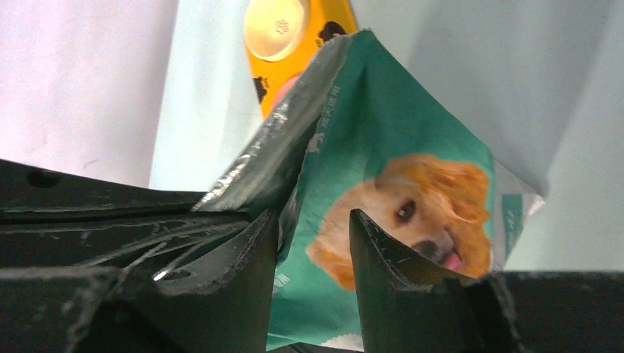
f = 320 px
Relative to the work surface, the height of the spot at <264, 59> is 4.7 cm.
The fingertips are 31.7 cm off the work surface.
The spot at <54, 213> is 39.9 cm above the work surface.
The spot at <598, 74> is 0.0 cm above the work surface.
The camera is 44.2 cm above the work surface.
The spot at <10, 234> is 41.0 cm above the work surface.
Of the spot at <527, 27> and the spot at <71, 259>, the spot at <71, 259> is higher.
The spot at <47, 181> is 40.0 cm above the work surface.
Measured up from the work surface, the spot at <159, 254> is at 36.4 cm.
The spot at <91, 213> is 38.9 cm above the work surface.
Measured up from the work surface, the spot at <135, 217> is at 37.4 cm.
